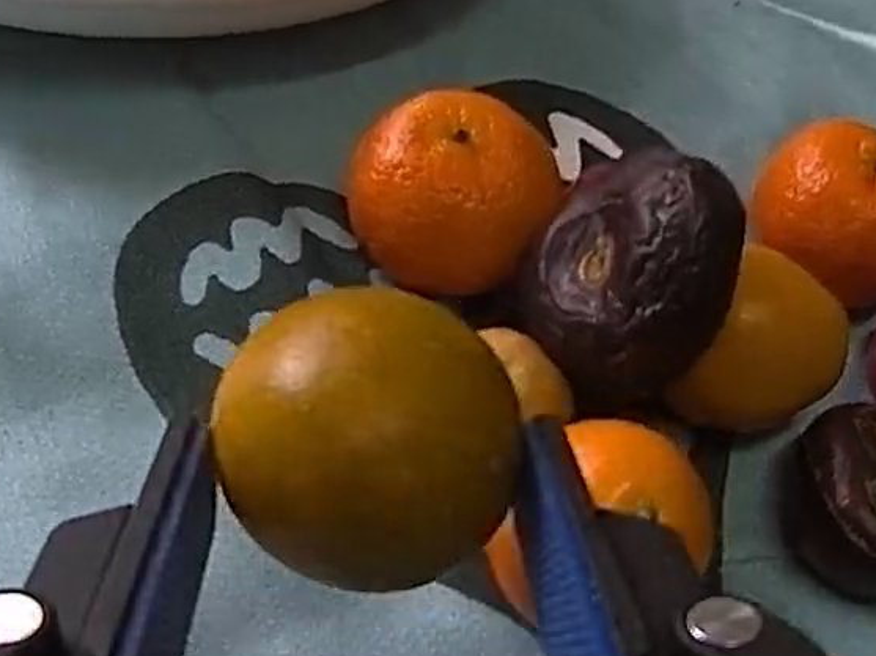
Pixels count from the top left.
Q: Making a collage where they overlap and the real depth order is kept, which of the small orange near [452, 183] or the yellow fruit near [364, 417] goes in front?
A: The yellow fruit
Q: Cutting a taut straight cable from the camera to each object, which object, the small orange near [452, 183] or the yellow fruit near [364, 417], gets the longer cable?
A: The small orange
